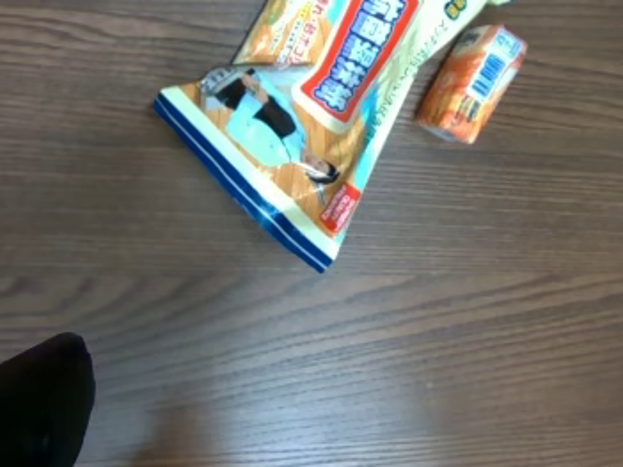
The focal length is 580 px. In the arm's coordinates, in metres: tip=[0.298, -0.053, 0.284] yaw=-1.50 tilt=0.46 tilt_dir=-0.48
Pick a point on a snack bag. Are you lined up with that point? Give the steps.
Snack bag: pixel (284, 118)
Going straight down, the gripper lands at: (274, 195)
Error right in the image ≈ 0.006 m
Error up in the image ≈ 0.045 m
Image right, in the arm's axes = (cos(yaw), sin(yaw)) = (cos(-1.50), sin(-1.50)) = (0.071, -0.997)
Image up, in the arm's axes = (-sin(yaw), cos(yaw)) = (0.997, 0.071)
Move = error right × image right + error up × image up = 0.006 × (0.071, -0.997) + 0.045 × (0.997, 0.071) = (0.045, -0.003) m
New position = tip + move = (0.298, -0.053) + (0.045, -0.003) = (0.343, -0.056) m
Length of the move = √(0.045² + (-0.003)²) = 0.045 m
Lined up (within 0.02 m)? 0.045 ≥ 0.02, so no
